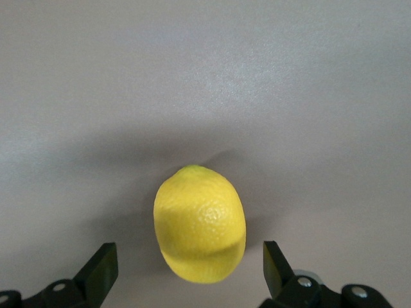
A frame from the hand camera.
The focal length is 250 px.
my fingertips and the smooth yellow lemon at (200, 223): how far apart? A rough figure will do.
2 cm
